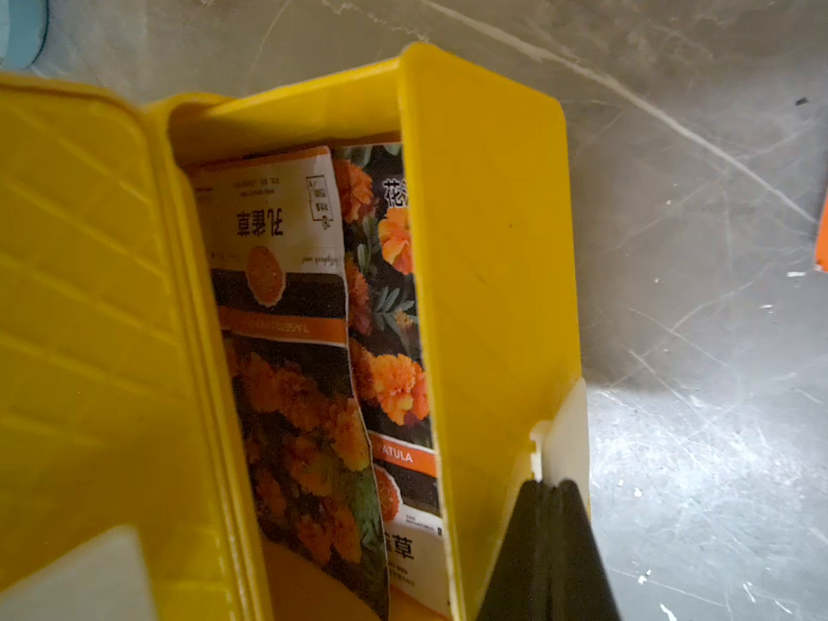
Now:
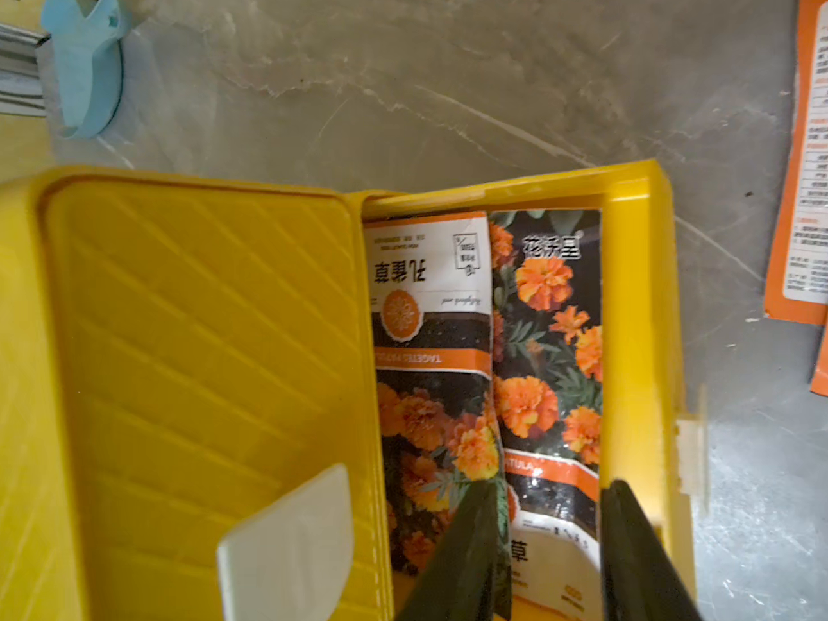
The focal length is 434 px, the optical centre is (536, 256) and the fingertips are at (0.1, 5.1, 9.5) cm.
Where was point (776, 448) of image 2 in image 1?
[820, 435]
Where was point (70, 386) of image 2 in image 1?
out of view
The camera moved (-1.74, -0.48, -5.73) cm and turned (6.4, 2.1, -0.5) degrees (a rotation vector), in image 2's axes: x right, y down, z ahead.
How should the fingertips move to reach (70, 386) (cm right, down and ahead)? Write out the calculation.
In image 1: out of view, so can't triangulate
Depth: about 8.2 cm
Right of the camera: about -8.9 cm
Down from the camera: about 2.3 cm
From the fingertips = (right, down, depth) - fingertips = (-8.9, 2.3, 8.2) - (0.1, 5.1, 9.5) = (-9.0, -2.8, -1.3) cm
Between the fingers? no
